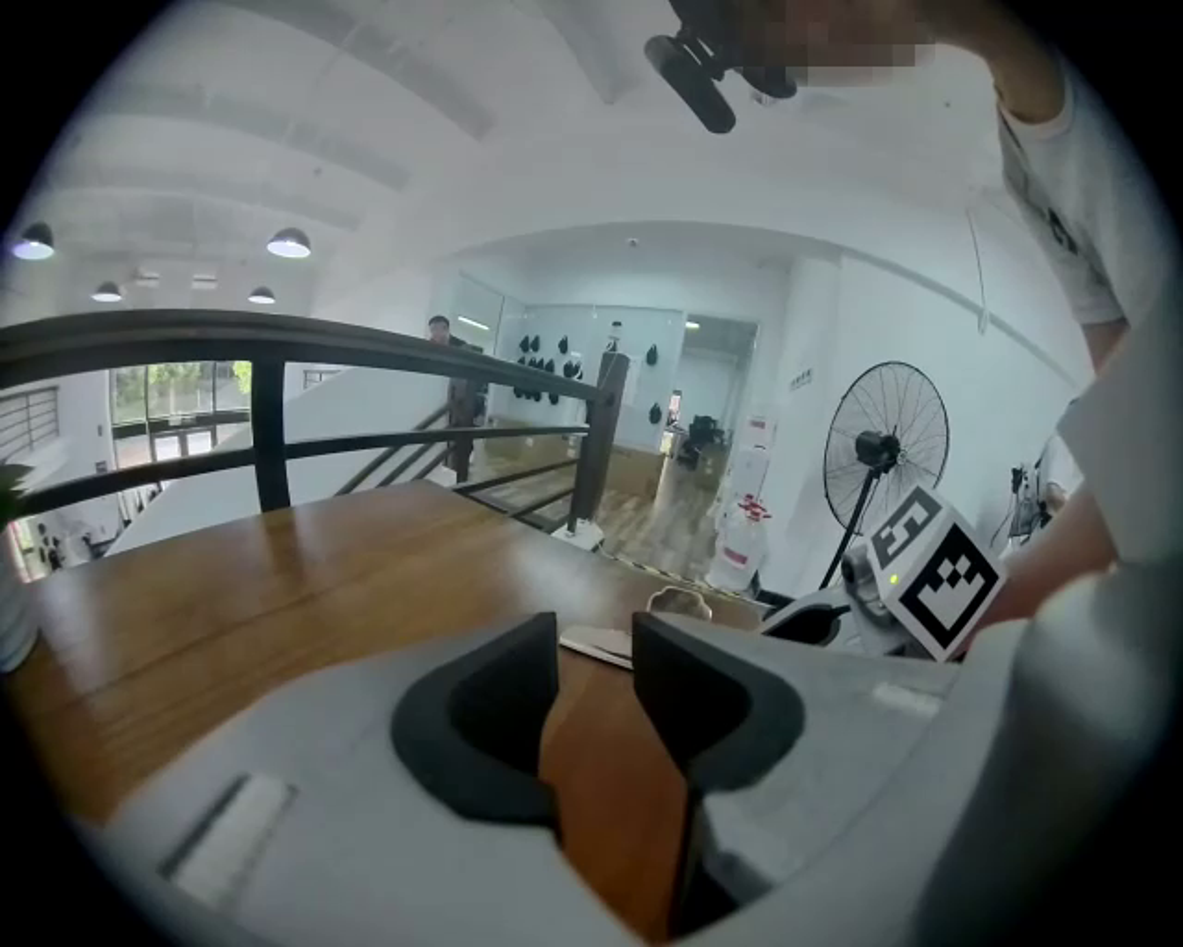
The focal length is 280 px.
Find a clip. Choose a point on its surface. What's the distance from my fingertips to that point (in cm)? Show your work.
Where the fingertips would meet: at (613, 607), depth ≈ 11.0 cm
Clip: at (675, 602), depth ≈ 23.5 cm
Ahead = object depth - fingertip depth = 23.5 - 11.0 = 12.5 cm
Right of the fingertips ≈ 6.5 cm
Down from the fingertips ≈ 5.7 cm
Total distance = √(ahead² + right² + down²) = √(12.5² + 6.5² + 5.7²) = 15.2 cm
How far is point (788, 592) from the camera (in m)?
1.416
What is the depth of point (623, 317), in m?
3.333
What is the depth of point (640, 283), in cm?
309.5
